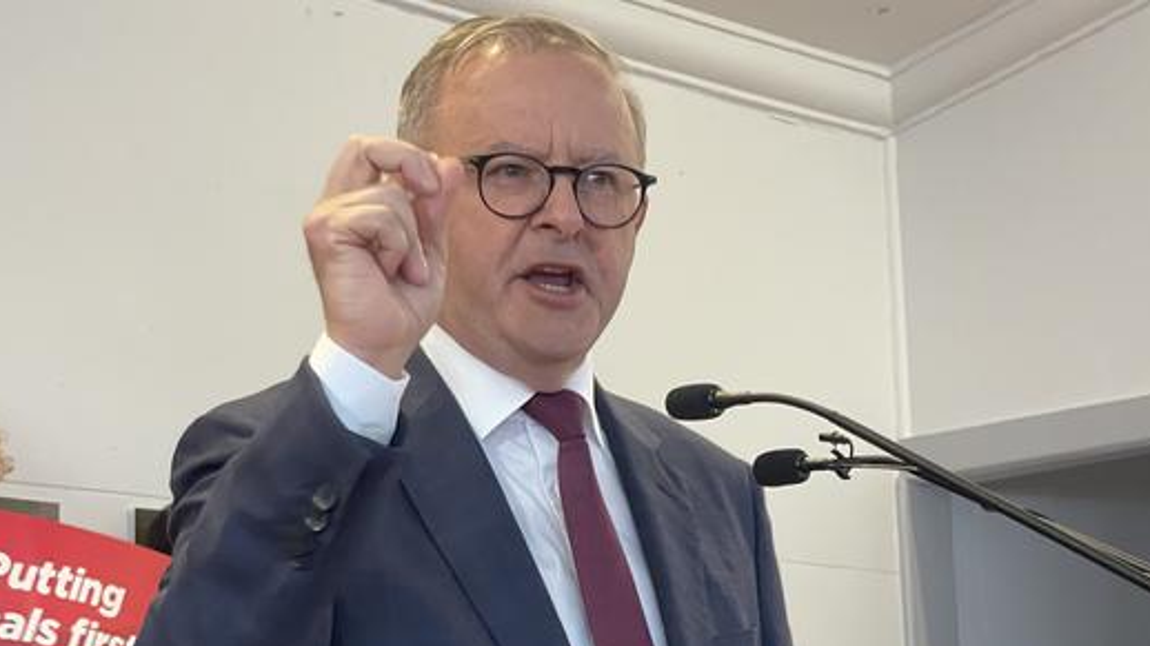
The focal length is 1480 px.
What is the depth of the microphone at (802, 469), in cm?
189.8
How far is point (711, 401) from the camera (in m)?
1.840
